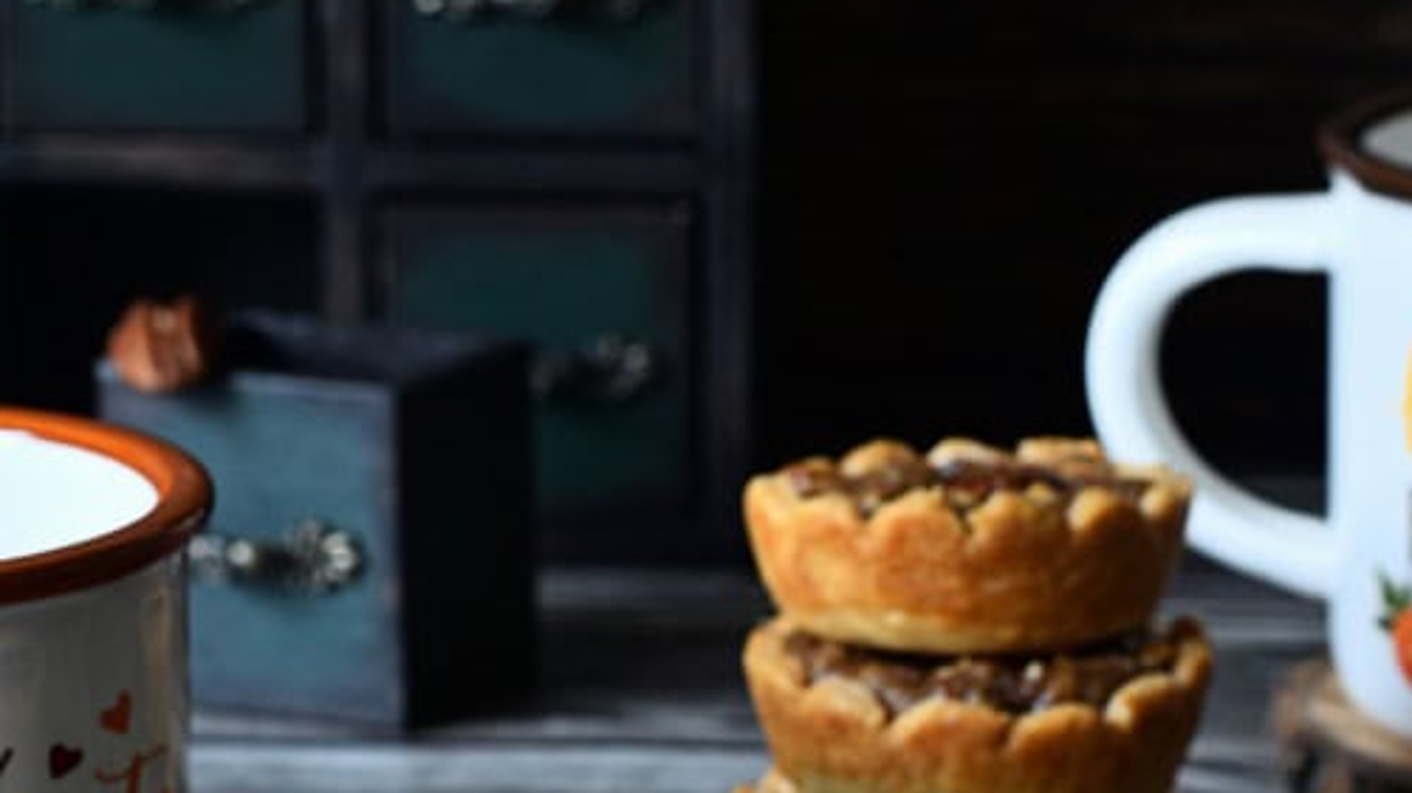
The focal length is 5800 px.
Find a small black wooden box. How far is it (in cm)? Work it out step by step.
Position in the image: (354, 520)
Endpoints: (286, 314), (413, 721)
Size in pixels = √((413 - 286)² + (721 - 314)²) = 426 px
Actual size ≈ 7.0 cm
Depth = focal length · actual size / size in pixels = 5800 · 7.0 / 426 = 95.3 cm
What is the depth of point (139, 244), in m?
1.101
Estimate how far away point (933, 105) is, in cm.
114.8
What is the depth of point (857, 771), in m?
0.799
